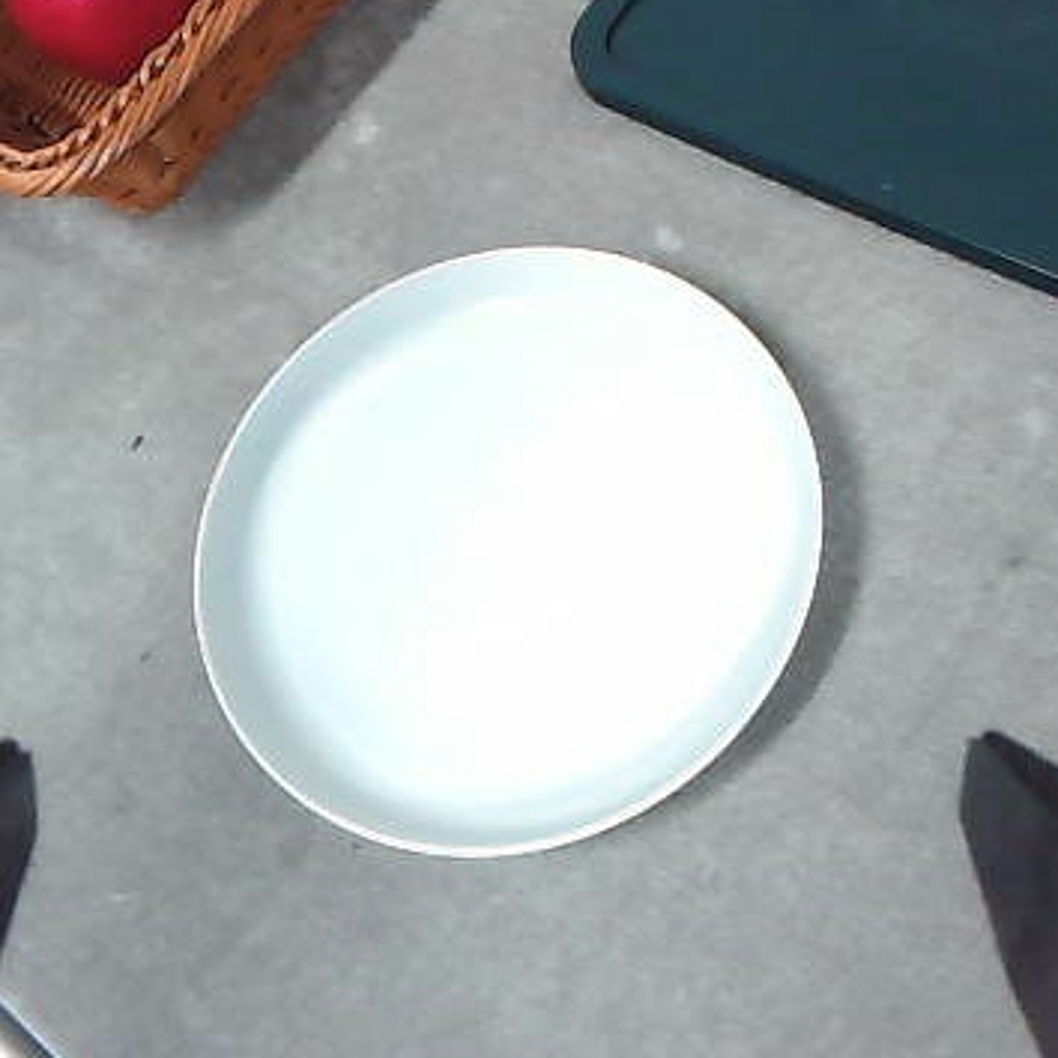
- Give me the depth of the plate. I need it in mm.
= 396
- check: width of the plate < 87 millimetres?
= No.
